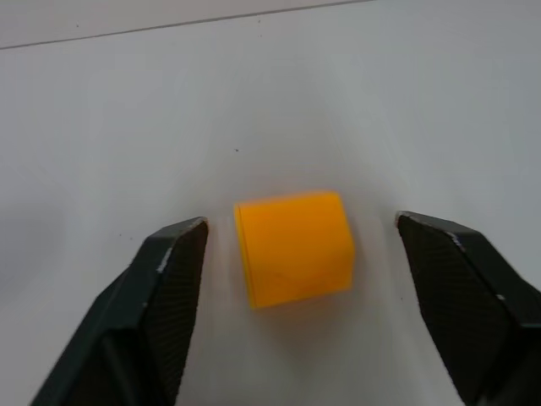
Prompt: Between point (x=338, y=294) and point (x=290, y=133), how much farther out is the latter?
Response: I'd say 2.8 centimeters.

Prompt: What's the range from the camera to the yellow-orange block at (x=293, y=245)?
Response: Somewhere near 9.3 centimeters.

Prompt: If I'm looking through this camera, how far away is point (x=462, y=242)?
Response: The depth is 7.0 centimeters.

